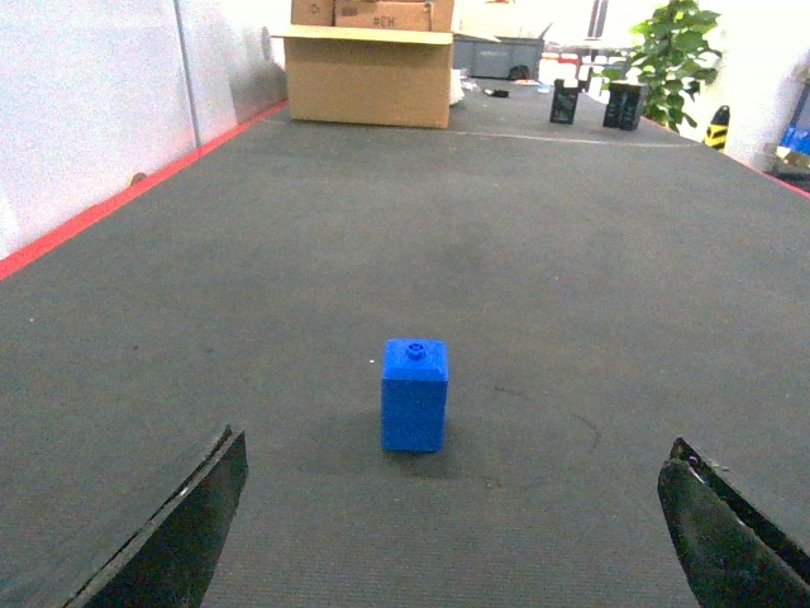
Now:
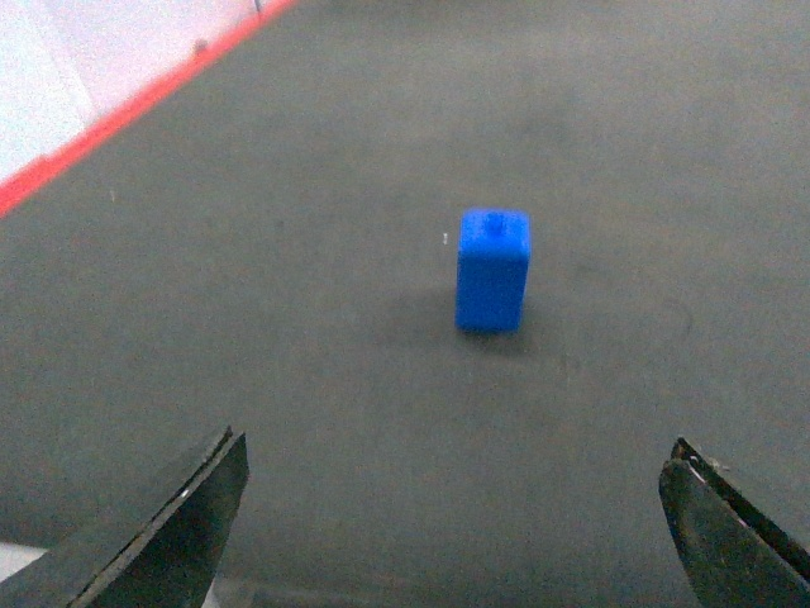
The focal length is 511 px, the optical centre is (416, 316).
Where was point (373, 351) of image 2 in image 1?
[301, 477]
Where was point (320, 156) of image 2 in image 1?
[251, 283]
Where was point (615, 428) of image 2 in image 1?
[537, 544]
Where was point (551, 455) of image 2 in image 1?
[477, 576]
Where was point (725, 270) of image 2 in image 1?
[623, 385]
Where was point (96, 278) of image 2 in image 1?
[3, 409]
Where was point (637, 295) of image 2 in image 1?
[549, 412]
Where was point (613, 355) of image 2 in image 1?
[530, 470]
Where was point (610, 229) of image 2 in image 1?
[522, 350]
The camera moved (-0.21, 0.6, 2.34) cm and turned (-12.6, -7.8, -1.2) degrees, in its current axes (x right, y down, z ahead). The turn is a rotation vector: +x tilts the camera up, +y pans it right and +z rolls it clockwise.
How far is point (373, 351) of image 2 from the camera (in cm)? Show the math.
Same point in image 1: (301, 477)
Lens distortion: small
Without the rotation = (301, 477) rotated by (12.6, 7.8, 1.2) degrees = (374, 356)
Shift in y = 356 - 351 = 5 px, too small to triangulate
Depth ≈ 35.3 cm
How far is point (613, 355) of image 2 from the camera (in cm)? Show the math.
Same point in image 1: (530, 470)
Lens distortion: small
Without the rotation = (530, 470) rotated by (12.6, 7.8, 1.2) degrees = (597, 360)
Shift in x = 597 - 613 = -16 px
Pixels from centre = 597 - 416 = 181 px
Depth = (focal length × move right - pixels from centre × move ahead) / shift = (511 × (-0.21) - 181 × 2.34) / (-16) = (-107.31 - 423.54) / (-16) = -530.85 / (-16) = 33.2 cm
